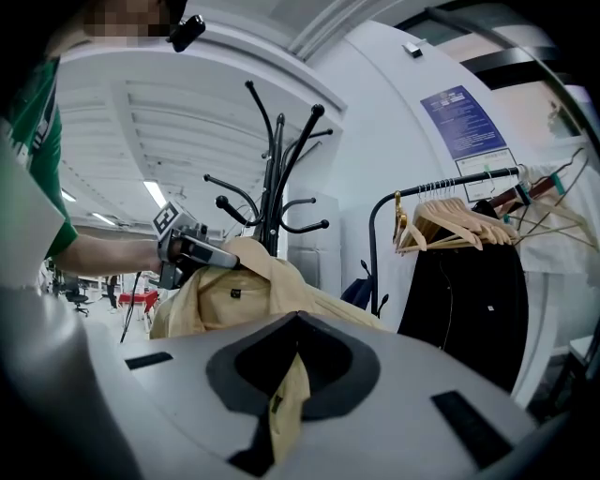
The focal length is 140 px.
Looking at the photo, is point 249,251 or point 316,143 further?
point 316,143

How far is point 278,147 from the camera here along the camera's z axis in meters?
0.340

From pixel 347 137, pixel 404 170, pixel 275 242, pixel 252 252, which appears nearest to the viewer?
pixel 252 252

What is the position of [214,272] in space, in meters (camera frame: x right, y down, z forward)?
(-0.145, 0.050, 0.217)

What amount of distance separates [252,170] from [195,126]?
0.993 m

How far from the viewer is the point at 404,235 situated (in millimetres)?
534

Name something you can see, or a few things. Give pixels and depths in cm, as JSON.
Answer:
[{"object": "shirt", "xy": [248, 291], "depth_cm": 22.1}, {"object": "rack", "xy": [277, 169], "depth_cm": 32.7}]

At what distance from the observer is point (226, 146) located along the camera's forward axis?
4.616ft

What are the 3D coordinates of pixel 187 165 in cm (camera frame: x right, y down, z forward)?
(-162.4, -112.7, 159.3)

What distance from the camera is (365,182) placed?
809mm

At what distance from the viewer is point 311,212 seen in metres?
0.720

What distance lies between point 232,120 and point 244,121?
125 millimetres

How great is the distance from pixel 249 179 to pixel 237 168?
331 mm

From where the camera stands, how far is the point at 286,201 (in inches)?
25.82

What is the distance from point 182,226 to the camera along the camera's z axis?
0.214 meters

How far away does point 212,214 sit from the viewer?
351.9cm

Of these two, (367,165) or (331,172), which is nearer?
(367,165)

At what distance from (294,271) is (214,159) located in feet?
7.113
